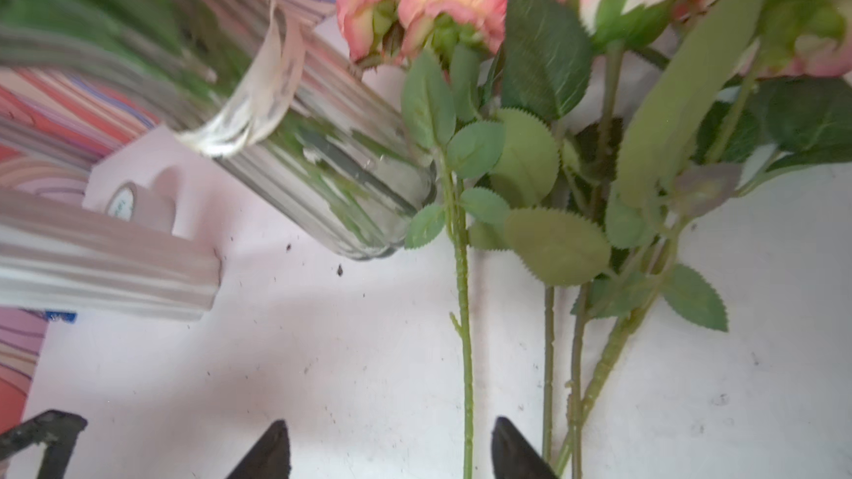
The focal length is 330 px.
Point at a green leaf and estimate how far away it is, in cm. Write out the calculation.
Pixel: (547, 46)
Endpoints: (505, 47), (592, 51)
Apparent size = sqrt((592 - 505)^2 + (51 - 47)^2) = 87 px
Real size: about 3.9 cm
Distance from the camera = focal length * real size / apparent size = 330 * 3.9 / 87 = 14.8 cm
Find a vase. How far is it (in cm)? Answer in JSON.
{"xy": [166, 28], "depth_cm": 10.8}
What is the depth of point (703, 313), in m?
0.15
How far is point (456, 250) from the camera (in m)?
0.21
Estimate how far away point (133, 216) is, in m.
0.40
